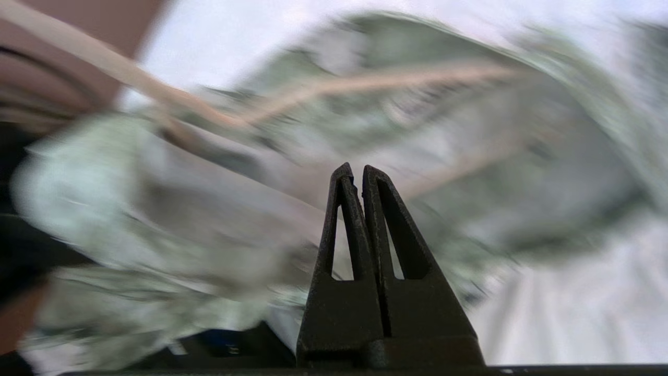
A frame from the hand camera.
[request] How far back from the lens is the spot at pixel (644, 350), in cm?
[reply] The spot at pixel (644, 350) is at a depth of 33.9 cm.
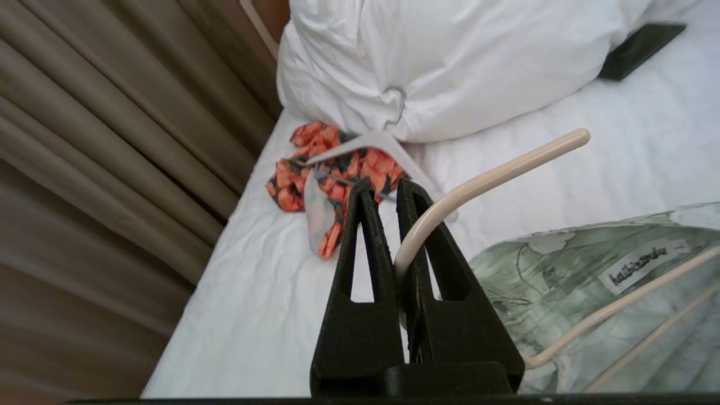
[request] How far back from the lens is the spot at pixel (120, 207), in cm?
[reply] The spot at pixel (120, 207) is at a depth of 126.8 cm.
